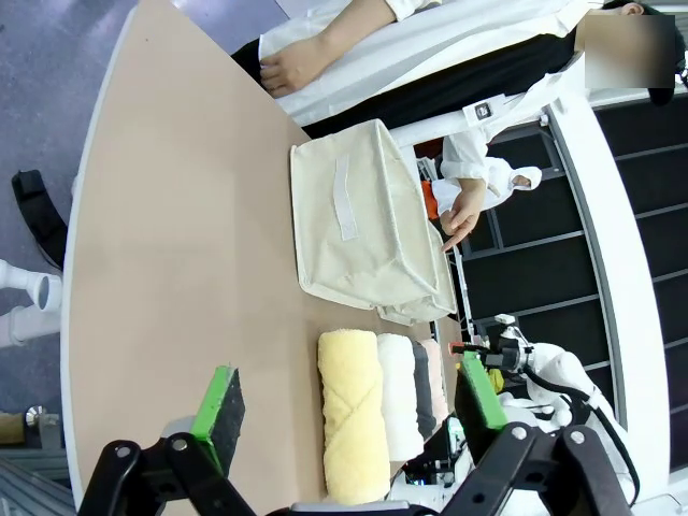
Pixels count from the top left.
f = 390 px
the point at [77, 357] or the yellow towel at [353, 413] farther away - the yellow towel at [353, 413]
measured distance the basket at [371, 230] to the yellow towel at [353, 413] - 8.7 inches
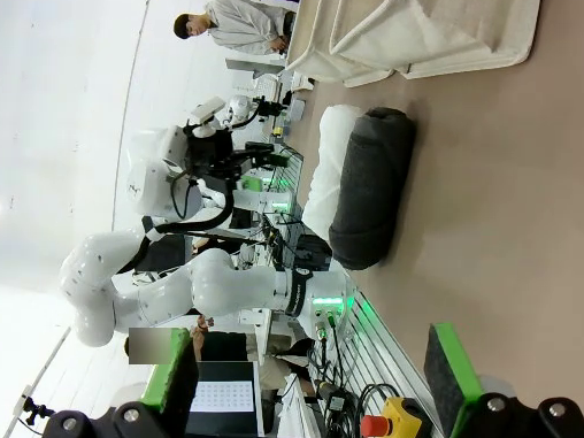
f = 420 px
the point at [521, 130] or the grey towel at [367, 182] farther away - the grey towel at [367, 182]
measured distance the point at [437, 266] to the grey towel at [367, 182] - 5.6 inches
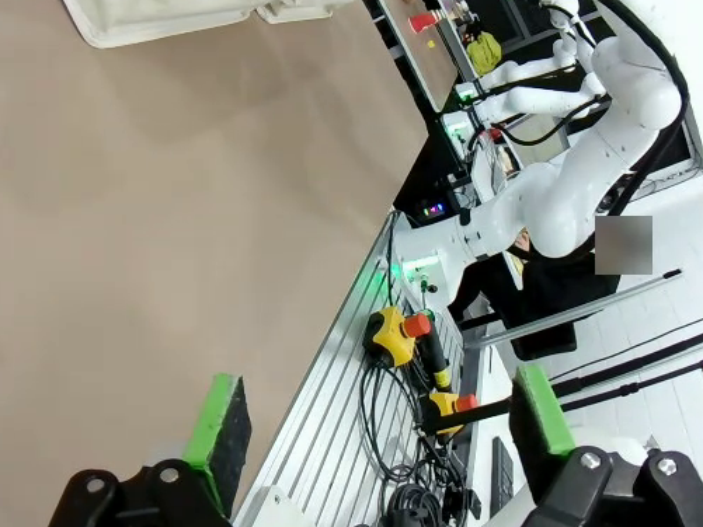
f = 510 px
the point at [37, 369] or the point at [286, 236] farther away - the point at [286, 236]
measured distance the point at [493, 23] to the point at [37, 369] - 165.6 inches
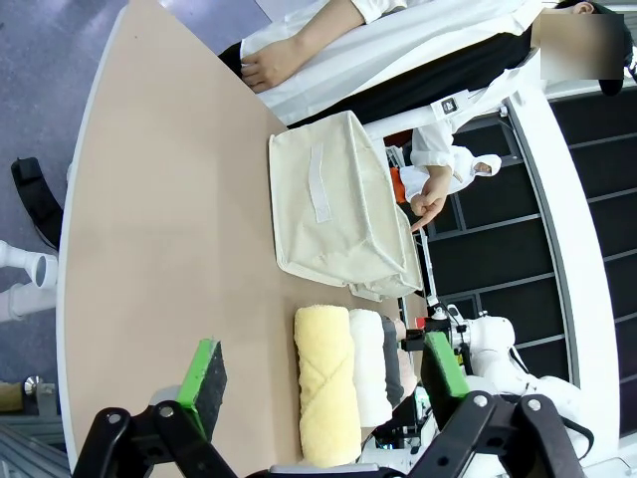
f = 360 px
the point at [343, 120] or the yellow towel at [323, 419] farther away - the point at [343, 120]
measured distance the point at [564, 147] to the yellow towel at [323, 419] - 177.4 inches
